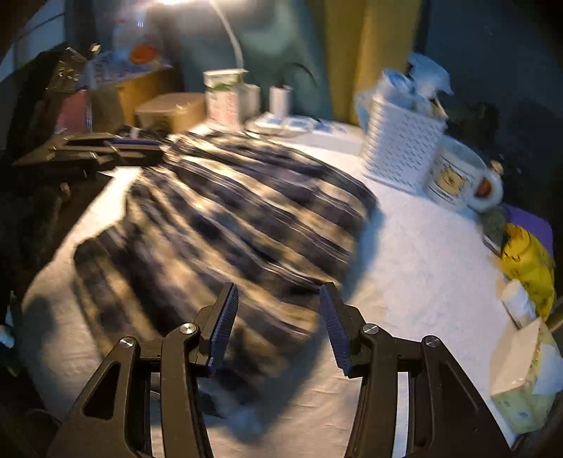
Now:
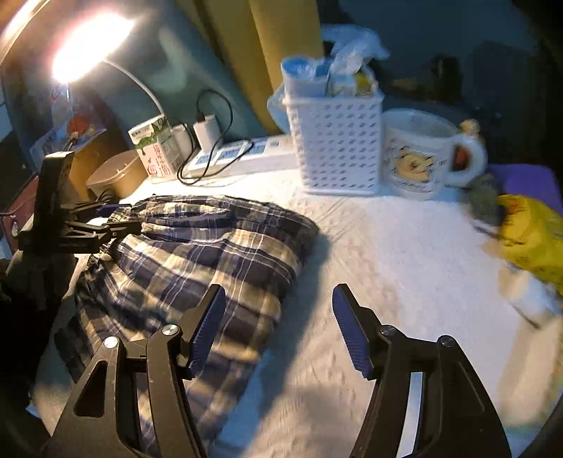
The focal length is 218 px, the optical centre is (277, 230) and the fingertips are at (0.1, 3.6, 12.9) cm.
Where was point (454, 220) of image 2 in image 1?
[470, 232]
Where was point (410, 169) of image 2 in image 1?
[449, 182]
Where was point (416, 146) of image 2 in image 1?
[457, 168]
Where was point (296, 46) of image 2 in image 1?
[388, 57]
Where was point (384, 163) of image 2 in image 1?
[430, 173]
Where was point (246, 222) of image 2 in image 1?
[332, 178]
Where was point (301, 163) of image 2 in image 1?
[371, 152]
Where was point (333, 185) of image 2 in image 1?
[389, 177]
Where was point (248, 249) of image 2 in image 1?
[334, 198]
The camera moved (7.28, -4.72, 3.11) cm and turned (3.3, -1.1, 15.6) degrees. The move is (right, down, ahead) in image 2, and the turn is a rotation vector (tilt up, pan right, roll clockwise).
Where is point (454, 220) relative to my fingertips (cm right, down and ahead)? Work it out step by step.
Match in image 1: (470, 232)
Lens distortion: too large to triangulate
Depth by eye: about 18.0 cm
Right of the camera: about 19.4 cm
Down from the camera: about -1.0 cm
Offset = (right, down, depth) - fingertips = (19.4, -1.0, 18.0) - (0.1, 3.6, 12.9) = (19.3, -4.6, 5.1) cm
Is that point where the fingertips would close? no
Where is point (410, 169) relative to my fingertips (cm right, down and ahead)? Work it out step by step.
Match in image 1: (449, 182)
Lens distortion: too large to triangulate
Depth by eye: about 19.4 cm
Right of the camera: about 14.1 cm
Down from the camera: about -6.4 cm
Offset = (right, down, depth) - fingertips = (14.1, -6.4, 19.4) - (0.1, 3.6, 12.9) = (14.0, -10.0, 6.5) cm
Is that point where the fingertips would close? no
